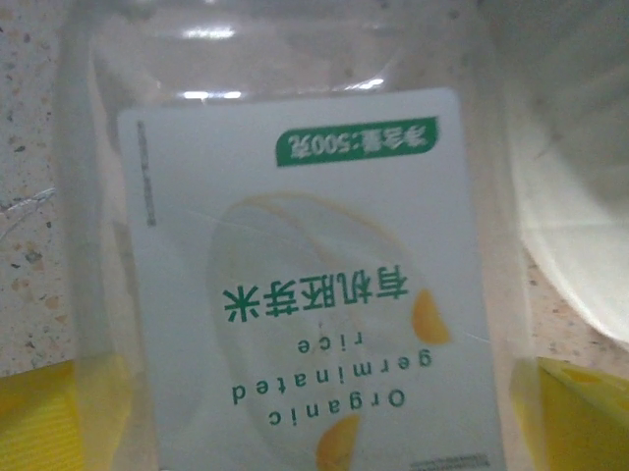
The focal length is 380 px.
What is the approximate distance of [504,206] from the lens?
0.426ft

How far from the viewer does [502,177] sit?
0.130m

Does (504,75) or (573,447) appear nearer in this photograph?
(573,447)

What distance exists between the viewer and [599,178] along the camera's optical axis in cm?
9.7

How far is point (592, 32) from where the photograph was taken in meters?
0.084

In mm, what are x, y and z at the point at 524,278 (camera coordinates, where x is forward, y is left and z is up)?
(130, -72, -15)

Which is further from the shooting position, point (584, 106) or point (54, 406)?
point (584, 106)

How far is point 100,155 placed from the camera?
11.2 centimetres

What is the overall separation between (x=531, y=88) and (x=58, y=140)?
0.136m

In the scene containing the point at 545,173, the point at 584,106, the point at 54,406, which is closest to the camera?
the point at 54,406

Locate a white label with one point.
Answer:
[305, 285]

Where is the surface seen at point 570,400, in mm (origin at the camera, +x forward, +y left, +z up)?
(73, -49, -32)

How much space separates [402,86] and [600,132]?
2.32 inches

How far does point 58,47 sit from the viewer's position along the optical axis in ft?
0.366

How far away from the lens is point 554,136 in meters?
0.104

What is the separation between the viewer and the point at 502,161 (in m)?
0.129

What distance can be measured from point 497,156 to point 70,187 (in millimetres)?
135

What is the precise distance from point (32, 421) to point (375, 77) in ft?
0.407
